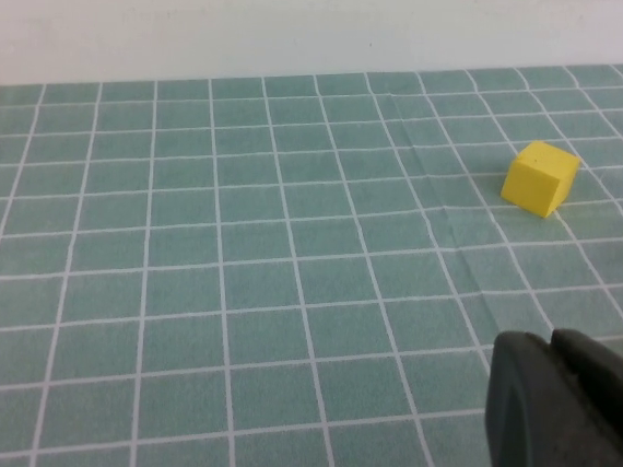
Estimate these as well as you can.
Q: Hey, how wide's the yellow block at (543, 171) in meters?
A: My estimate is 0.045 m.
Q: i need the depth for the yellow block at (543, 171)
In meters, please.
A: 0.461 m, roughly.
